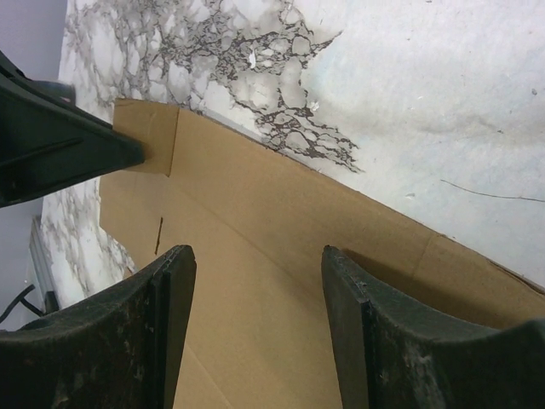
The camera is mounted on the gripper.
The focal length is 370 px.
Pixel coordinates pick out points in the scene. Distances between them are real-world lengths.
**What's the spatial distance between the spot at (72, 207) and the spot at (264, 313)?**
Roughly 386 mm

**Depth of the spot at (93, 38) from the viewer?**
Roughly 413 mm

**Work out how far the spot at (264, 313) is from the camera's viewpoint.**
Roughly 184 mm

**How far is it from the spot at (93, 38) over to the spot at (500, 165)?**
Roughly 443 mm

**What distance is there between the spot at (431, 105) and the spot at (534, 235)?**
Roughly 51 mm

